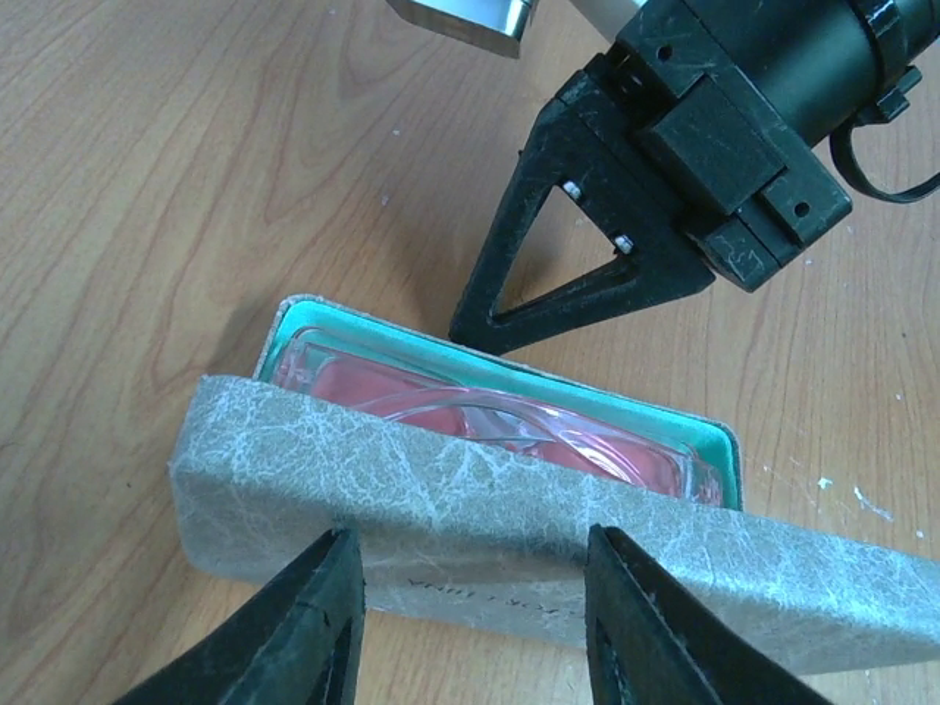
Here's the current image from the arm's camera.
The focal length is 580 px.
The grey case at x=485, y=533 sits 0.7 centimetres from the gripper's fingertips.
